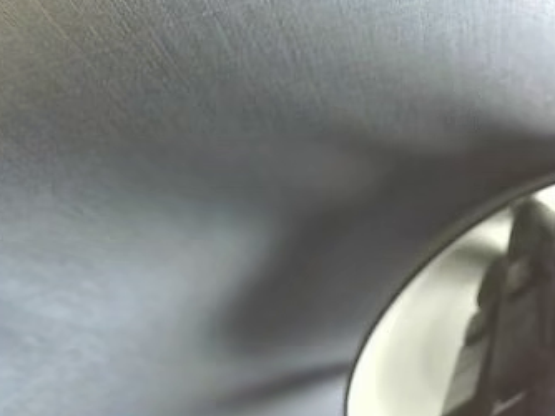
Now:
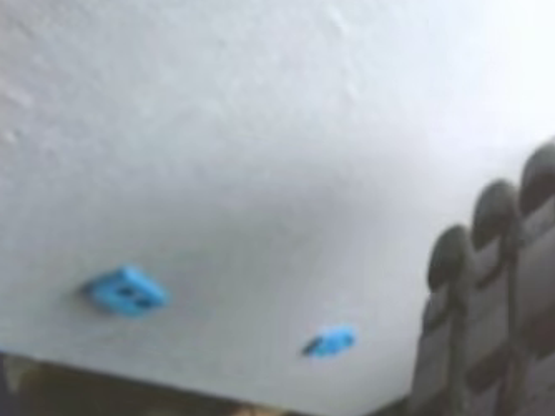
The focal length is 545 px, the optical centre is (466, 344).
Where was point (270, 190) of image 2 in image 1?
[306, 369]
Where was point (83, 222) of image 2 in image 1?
[90, 395]
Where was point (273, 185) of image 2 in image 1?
[311, 367]
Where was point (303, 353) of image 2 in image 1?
out of view
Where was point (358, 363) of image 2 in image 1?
out of view
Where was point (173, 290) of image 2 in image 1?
out of view
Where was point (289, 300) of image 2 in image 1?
out of view
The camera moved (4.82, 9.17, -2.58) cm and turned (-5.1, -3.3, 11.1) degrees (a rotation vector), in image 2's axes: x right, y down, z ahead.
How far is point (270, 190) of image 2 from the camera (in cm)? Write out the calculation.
Match in image 1: (306, 369)
Lens distortion: small
Corrected for the turn = (306, 369) rotated by (5.1, 3.3, -11.1) degrees = (343, 348)
Shift in y = 348 - 190 = 158 px
Pixels from centre = 348 - 344 = 4 px
Depth = (focal length * move down - pixels from centre * move ahead) / shift = (545 * 9.17 - 4 * (-2.58)) / 158 = (4997.65 - (-10.32)) / 158 = 5007.97 / 158 = 31.7 cm
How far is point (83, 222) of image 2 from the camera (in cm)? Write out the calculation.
Match in image 1: (90, 395)
Lens distortion: small
Corrected for the turn = (90, 395) rotated by (5.1, 3.3, -11.1) degrees = (149, 411)
Shift in y = 411 - 222 = 189 px
Pixels from centre = 411 - 344 = 67 px
Depth = (focal length * move down - pixels from centre * move ahead) / shift = (545 * 9.17 - 67 * (-2.58)) / 189 = (4997.65 - (-172.86)) / 189 = 5170.51 / 189 = 27.4 cm
